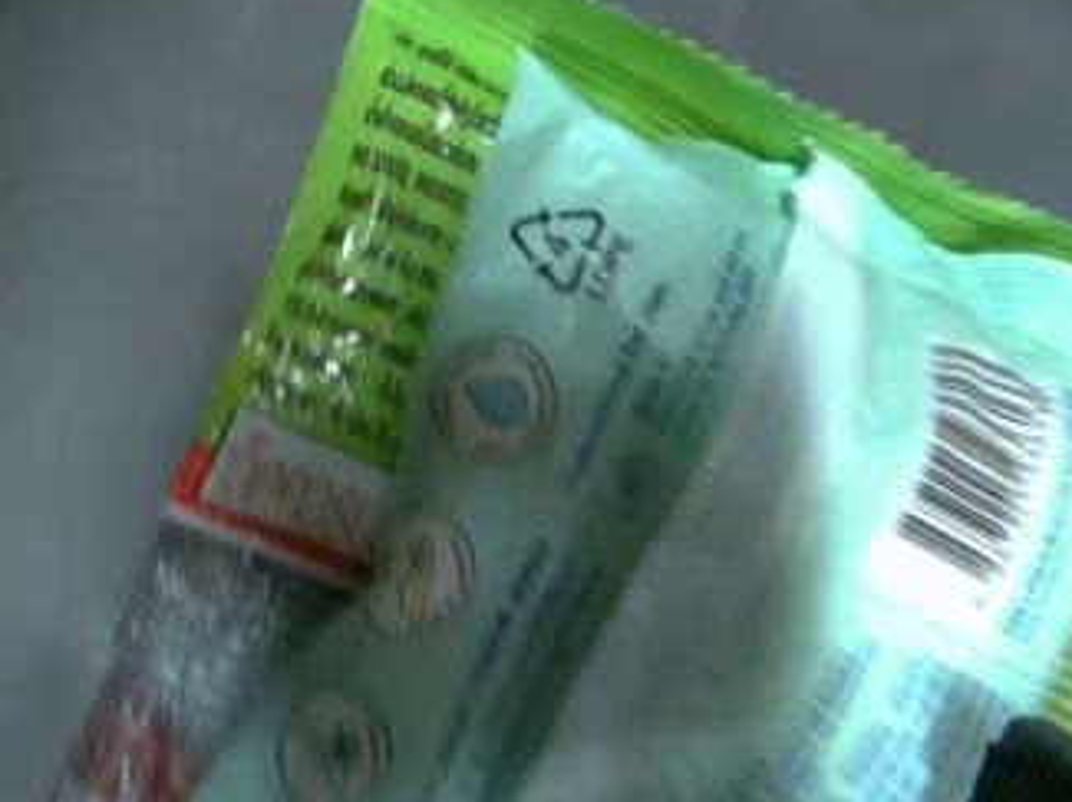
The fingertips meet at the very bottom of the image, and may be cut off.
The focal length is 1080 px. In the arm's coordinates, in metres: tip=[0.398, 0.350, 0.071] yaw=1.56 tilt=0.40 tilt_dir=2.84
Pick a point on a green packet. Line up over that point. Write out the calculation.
Green packet: pixel (285, 476)
Where the gripper would land: (425, 718)
Gap right in the picture ≈ -0.015 m
Gap up in the picture ≈ 0.023 m
Picture right, in the arm's axes = (cos(yaw), sin(yaw)) = (cos(1.56), sin(1.56)) = (0.011, 1.000)
Picture up, in the arm's axes = (-sin(yaw), cos(yaw)) = (-1.000, 0.011)
Move = gap right × picture right + gap up × picture up = -0.015 × (0.011, 1.000) + 0.023 × (-1.000, 0.011) = (-0.023, -0.015) m
Goal = tip + move = (0.398, 0.350) + (-0.023, -0.015) = (0.375, 0.335) m
Distance to move = √((-0.023)² + (-0.015)²) = 0.027 m
Already lined up (within 0.02 m)? 0.027 ≥ 0.02, so no
